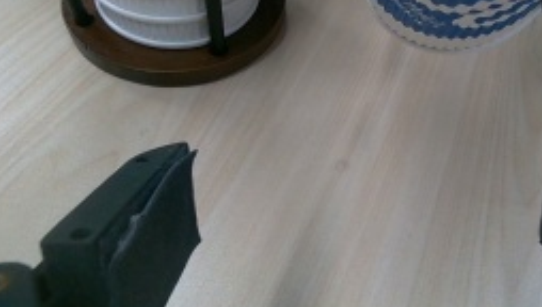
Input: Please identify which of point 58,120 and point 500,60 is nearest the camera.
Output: Point 58,120.
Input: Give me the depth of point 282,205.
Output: 184 mm.
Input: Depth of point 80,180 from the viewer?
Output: 187 mm.
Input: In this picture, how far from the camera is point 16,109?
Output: 203 mm.
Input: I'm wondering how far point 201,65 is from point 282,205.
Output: 73 mm.
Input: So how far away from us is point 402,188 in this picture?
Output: 190 mm.
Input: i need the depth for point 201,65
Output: 208 mm.
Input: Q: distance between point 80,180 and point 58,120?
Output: 32 mm.
